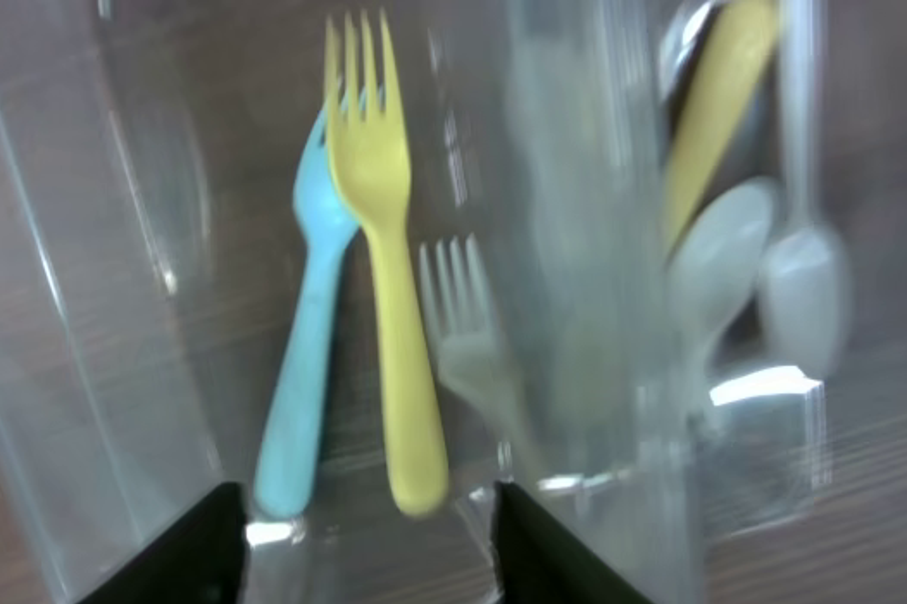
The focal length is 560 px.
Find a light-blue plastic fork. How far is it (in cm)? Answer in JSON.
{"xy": [287, 459], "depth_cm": 21.4}
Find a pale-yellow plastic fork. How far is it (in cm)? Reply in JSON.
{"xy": [366, 135], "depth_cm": 18.7}
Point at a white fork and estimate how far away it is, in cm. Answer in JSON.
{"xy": [473, 361], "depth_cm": 21.2}
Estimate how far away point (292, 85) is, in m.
0.19
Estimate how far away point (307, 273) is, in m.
0.20
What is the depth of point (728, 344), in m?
0.22
